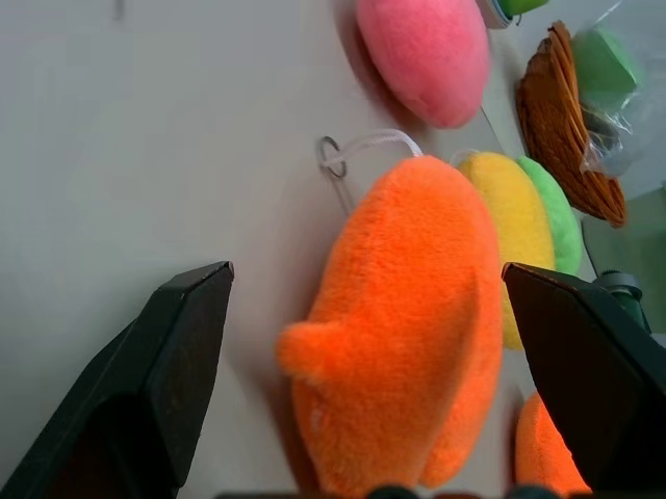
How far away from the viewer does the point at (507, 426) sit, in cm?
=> Roughly 22.5 centimetres.
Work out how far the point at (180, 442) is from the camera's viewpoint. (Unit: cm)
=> Roughly 6.7 centimetres from the viewpoint.
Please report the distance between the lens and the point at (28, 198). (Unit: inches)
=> That's 3.1 inches.
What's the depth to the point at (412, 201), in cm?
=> 10.8 centimetres from the camera.
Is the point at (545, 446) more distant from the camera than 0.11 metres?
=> yes
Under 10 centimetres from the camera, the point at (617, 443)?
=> yes
